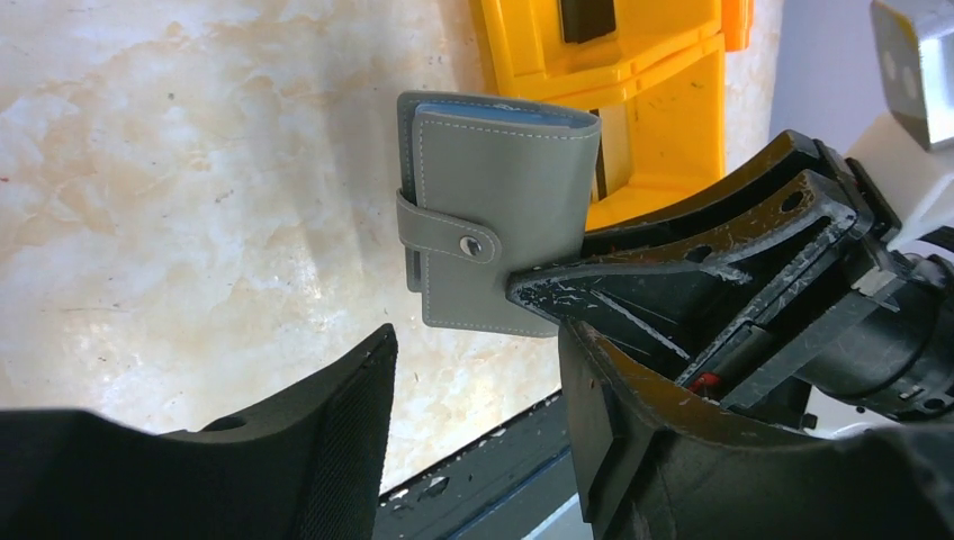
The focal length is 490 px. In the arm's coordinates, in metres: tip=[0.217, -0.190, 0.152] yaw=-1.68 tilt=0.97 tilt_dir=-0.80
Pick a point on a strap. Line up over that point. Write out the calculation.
Strap: at (435, 233)
Going straight down, the gripper lands at: (299, 272)
Gap right in the picture ≈ 0.026 m
Gap up in the picture ≈ 0.024 m
Picture right, in the arm's axes = (cos(yaw), sin(yaw)) = (cos(-1.68), sin(-1.68)) = (-0.109, -0.994)
Picture up, in the arm's axes = (-sin(yaw), cos(yaw)) = (0.994, -0.109)
Move = gap right × picture right + gap up × picture up = 0.026 × (-0.109, -0.994) + 0.024 × (0.994, -0.109) = (0.021, -0.028) m
Target = tip + move = (0.217, -0.190) + (0.021, -0.028) = (0.238, -0.218) m
Distance to move = √(0.021² + (-0.028)²) = 0.035 m
Lined up before moving (within 0.02 m)? 0.035 ≥ 0.02, so no
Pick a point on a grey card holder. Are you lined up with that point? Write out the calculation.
Grey card holder: at (498, 152)
Going straight down, the gripper lands at: (299, 272)
Gap right in the picture ≈ 0.032 m
Gap up in the picture ≈ 0.056 m
Picture right, in the arm's axes = (cos(yaw), sin(yaw)) = (cos(-1.68), sin(-1.68)) = (-0.109, -0.994)
Picture up, in the arm's axes = (-sin(yaw), cos(yaw)) = (0.994, -0.109)
Move = gap right × picture right + gap up × picture up = 0.032 × (-0.109, -0.994) + 0.056 × (0.994, -0.109) = (0.052, -0.038) m
Target = tip + move = (0.217, -0.190) + (0.052, -0.038) = (0.269, -0.228) m
Distance to move = √(0.052² + (-0.038)²) = 0.064 m
Lined up (within 0.02 m)? 0.064 ≥ 0.02, so no
